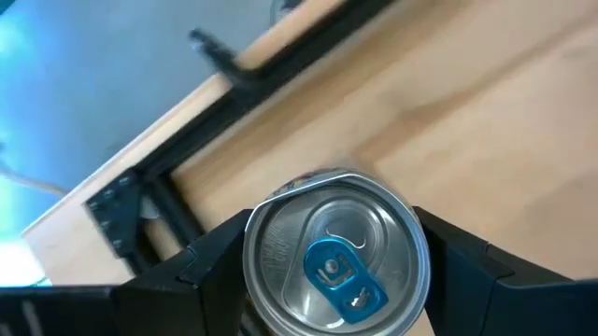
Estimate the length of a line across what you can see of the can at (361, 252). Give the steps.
Actual size ~ 5.0 cm
Opposite edges: (243, 252), (428, 252)
Apparent size = 428 - 243 = 185 px
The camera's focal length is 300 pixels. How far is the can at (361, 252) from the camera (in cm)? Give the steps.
Depth = focal length * actual size / apparent size = 300 * 5.0 / 185 = 8.1 cm
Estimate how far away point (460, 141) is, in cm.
22.7
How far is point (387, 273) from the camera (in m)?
0.08
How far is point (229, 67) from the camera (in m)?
0.22
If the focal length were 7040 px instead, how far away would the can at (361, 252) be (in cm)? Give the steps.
Depth = focal length * actual size / apparent size = 7040 * 5.0 / 185 = 190.3 cm
